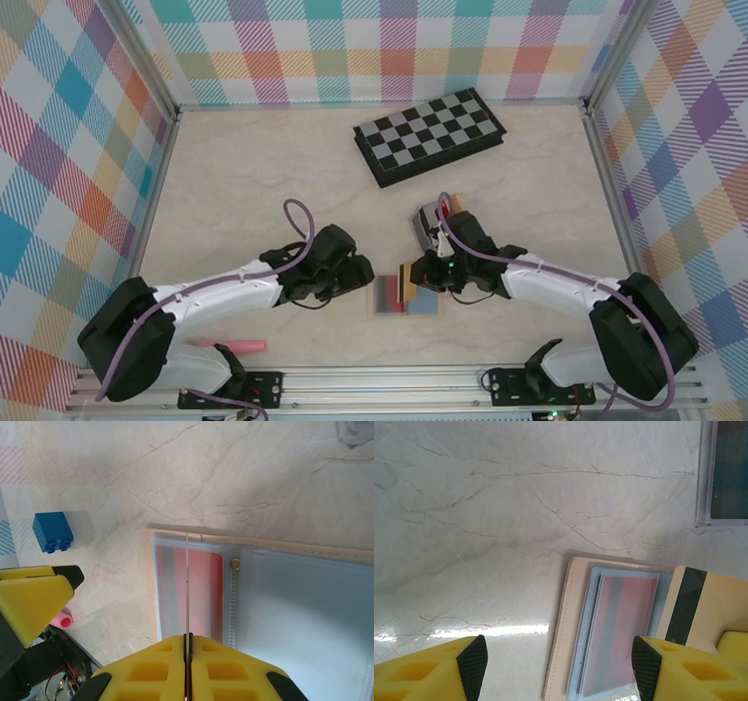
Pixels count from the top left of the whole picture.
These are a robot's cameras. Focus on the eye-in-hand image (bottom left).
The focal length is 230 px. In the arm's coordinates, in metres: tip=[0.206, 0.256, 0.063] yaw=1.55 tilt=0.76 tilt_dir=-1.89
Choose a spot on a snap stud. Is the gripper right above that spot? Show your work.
Snap stud: pixel (235, 563)
Where the gripper would land: (249, 605)
Gap right in the image ≈ -0.010 m
Gap up in the image ≈ 0.023 m
Image right, in the arm's axes = (cos(yaw), sin(yaw)) = (cos(1.55), sin(1.55)) = (0.021, 1.000)
Image up, in the arm's axes = (-sin(yaw), cos(yaw)) = (-1.000, 0.021)
Move = gap right × image right + gap up × image up = -0.010 × (0.021, 1.000) + 0.023 × (-1.000, 0.021) = (-0.023, -0.010) m
Goal = tip + move = (0.206, 0.256) + (-0.023, -0.010) = (0.183, 0.246) m
Distance to move = √((-0.023)² + (-0.010)²) = 0.025 m
Lined up (within 0.02 m)? 0.025 ≥ 0.02, so no
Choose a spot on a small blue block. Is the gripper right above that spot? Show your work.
Small blue block: pixel (53, 530)
Where the gripper would land: (249, 605)
Gap right in the image ≈ -0.250 m
Gap up in the image ≈ 0.027 m
Image right, in the arm's axes = (cos(yaw), sin(yaw)) = (cos(1.55), sin(1.55)) = (0.021, 1.000)
Image up, in the arm's axes = (-sin(yaw), cos(yaw)) = (-1.000, 0.021)
Move = gap right × image right + gap up × image up = -0.250 × (0.021, 1.000) + 0.027 × (-1.000, 0.021) = (-0.032, -0.249) m
Goal = tip + move = (0.206, 0.256) + (-0.032, -0.249) = (0.174, 0.007) m
Distance to move = √((-0.032)² + (-0.249)²) = 0.251 m
Lined up (within 0.02 m)? 0.251 ≥ 0.02, so no
